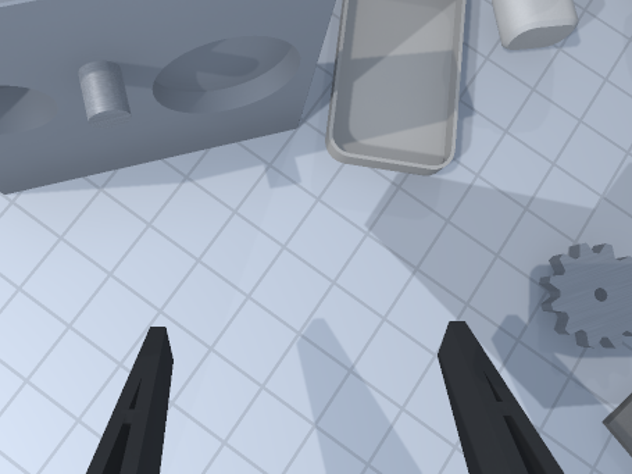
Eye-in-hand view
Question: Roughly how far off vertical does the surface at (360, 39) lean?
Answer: 90 degrees

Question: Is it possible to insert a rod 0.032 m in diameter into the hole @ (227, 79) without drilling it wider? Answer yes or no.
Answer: Yes

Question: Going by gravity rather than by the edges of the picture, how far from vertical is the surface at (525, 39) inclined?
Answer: 0 degrees

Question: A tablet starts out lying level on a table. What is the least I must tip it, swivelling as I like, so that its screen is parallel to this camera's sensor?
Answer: 13 degrees

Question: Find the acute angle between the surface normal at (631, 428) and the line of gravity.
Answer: 0 degrees

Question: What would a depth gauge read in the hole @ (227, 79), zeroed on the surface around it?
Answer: 0.008 m

